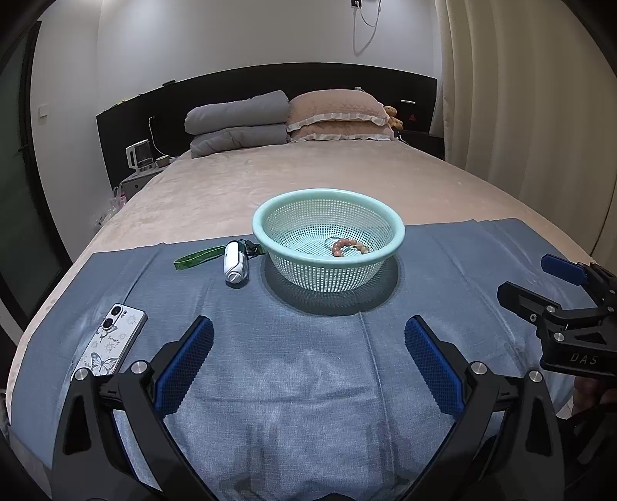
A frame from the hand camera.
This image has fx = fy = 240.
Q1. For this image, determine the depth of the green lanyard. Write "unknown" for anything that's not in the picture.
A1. 0.365 m.

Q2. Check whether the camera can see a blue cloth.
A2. Yes.

